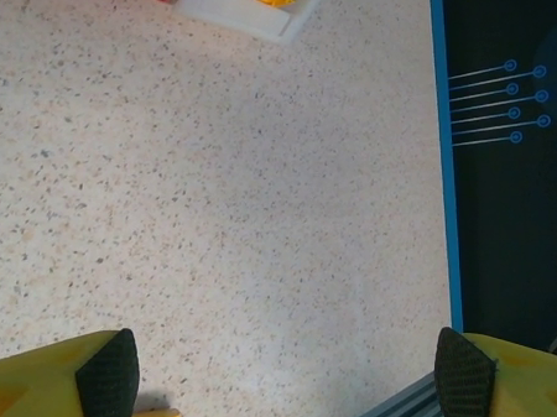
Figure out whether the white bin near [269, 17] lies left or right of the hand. left
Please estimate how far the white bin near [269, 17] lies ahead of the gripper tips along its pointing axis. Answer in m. 0.335
